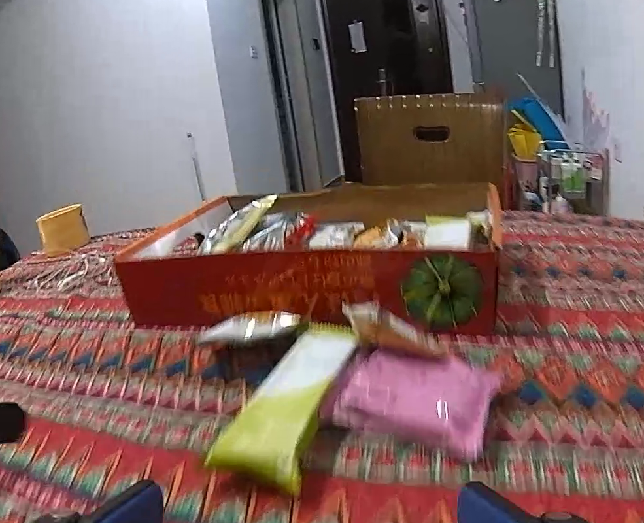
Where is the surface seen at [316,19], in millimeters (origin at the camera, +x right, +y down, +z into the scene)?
(-40, -2431, 4419)

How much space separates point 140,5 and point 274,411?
3189 mm

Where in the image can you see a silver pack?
(248, 329)

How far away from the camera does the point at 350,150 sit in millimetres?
4684

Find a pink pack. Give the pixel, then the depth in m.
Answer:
(412,401), 0.246 m

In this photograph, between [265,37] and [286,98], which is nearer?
[265,37]

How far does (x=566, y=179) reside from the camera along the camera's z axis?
1758 millimetres

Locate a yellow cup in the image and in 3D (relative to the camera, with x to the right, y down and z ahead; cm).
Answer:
(62,227), at (-47.4, -8.3, 81.1)

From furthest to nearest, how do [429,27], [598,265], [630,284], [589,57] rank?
[429,27], [589,57], [598,265], [630,284]

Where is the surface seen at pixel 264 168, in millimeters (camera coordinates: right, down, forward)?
(-392, -654, 3349)

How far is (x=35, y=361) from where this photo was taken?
0.40m

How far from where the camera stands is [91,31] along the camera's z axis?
9.203 feet

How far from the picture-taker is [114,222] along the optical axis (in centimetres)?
329.7

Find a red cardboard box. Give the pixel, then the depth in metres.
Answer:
(310, 293), 0.363 metres

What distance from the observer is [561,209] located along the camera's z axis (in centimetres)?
188.8

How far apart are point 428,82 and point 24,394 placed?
15.205 feet

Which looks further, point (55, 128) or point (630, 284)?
point (55, 128)

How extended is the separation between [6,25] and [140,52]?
56.68 inches

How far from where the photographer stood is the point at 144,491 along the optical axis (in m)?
0.11

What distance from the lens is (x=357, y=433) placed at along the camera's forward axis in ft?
0.84

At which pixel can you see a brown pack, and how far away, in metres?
[392,325], 0.289 metres

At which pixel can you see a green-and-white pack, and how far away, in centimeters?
(288,410), 24.7 centimeters

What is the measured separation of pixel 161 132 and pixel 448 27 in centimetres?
287.5
